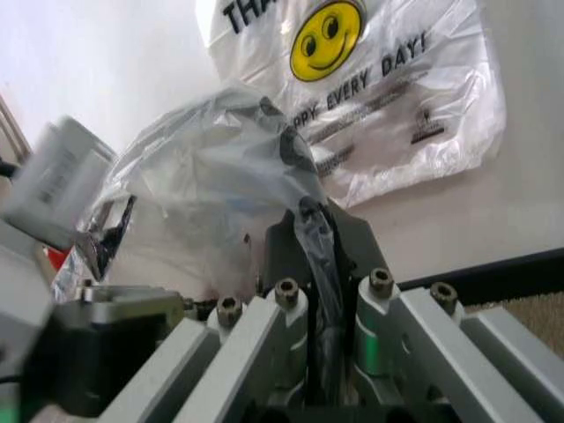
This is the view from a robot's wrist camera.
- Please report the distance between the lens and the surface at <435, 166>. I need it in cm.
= 33.2
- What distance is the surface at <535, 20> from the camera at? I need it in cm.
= 31.3
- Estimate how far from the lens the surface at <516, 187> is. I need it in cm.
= 37.3
